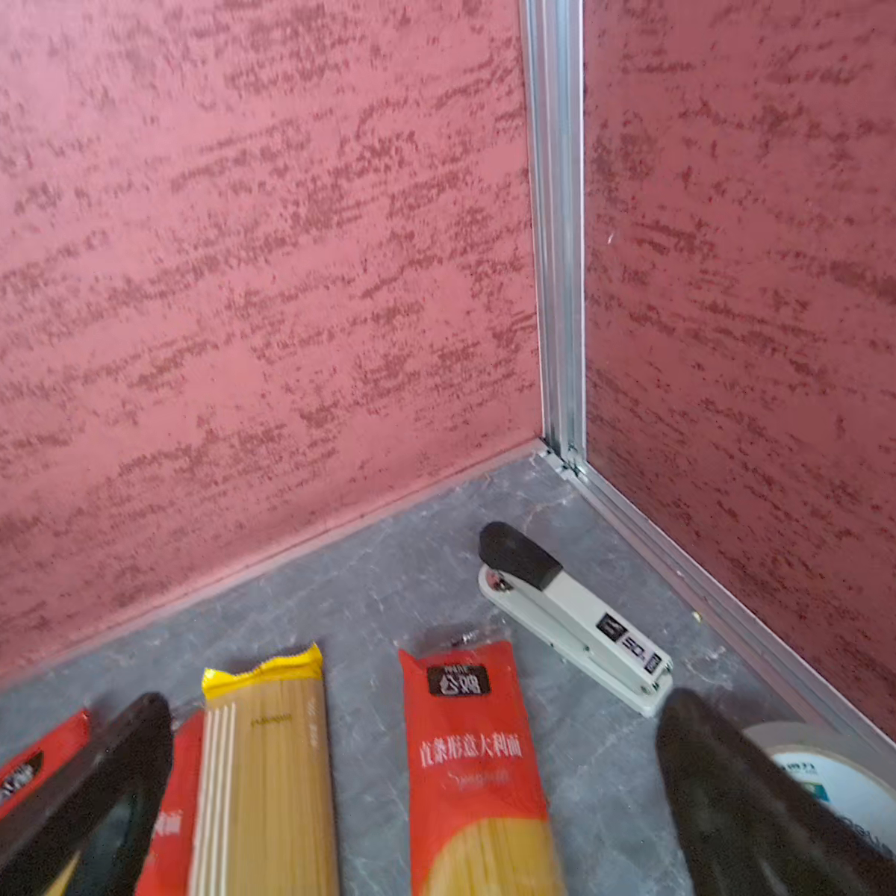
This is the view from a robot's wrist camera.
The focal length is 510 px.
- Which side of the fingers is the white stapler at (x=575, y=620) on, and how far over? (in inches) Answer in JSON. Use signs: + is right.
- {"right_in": 4.5}
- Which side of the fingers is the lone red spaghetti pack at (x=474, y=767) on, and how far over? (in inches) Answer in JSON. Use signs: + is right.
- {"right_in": 1.6}
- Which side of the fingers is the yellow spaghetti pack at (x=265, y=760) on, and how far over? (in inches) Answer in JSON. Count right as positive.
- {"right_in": -3.5}
